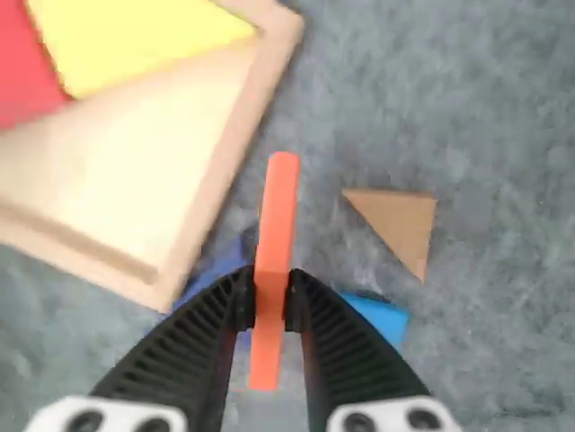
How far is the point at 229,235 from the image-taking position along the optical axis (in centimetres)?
16.4

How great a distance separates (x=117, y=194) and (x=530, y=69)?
6.37 inches

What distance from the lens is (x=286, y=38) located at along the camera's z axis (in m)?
0.14

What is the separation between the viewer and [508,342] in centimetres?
17.8

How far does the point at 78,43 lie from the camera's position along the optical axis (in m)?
0.14

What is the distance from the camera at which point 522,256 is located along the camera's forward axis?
168mm

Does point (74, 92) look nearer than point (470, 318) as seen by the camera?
Yes

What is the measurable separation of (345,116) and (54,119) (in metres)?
0.11

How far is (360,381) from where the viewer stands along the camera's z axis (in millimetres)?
83

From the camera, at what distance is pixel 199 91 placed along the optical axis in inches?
5.82

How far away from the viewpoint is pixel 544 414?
188mm

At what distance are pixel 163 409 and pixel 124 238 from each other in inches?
4.10

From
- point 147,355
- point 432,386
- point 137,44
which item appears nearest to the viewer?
point 147,355

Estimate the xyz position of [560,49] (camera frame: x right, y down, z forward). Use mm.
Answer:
(96, -60, 147)

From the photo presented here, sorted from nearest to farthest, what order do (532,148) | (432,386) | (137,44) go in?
(137,44)
(532,148)
(432,386)

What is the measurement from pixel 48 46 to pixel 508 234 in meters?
0.18

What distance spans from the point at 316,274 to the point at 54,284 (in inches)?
4.32

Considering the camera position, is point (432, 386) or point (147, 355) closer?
point (147, 355)

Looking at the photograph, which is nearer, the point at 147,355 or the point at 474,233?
the point at 147,355

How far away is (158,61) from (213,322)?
0.297ft

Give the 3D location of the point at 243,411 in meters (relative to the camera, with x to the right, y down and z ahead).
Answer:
(-0.024, 0.090, 0.187)

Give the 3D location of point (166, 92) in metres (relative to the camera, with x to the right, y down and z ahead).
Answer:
(-0.047, -0.045, 0.148)

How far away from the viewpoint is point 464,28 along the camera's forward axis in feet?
0.47
